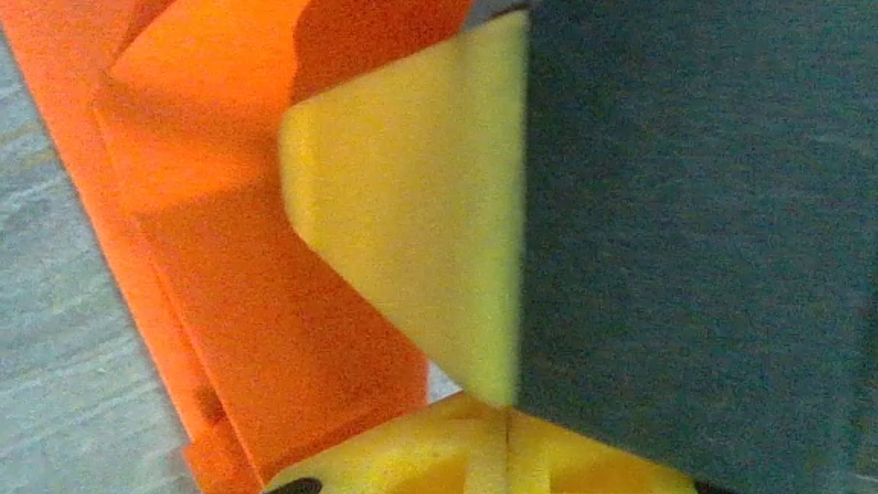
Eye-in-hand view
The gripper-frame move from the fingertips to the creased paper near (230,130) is 0.034 m to the left, 0.047 m up and 0.000 m back.
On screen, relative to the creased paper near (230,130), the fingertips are lower.
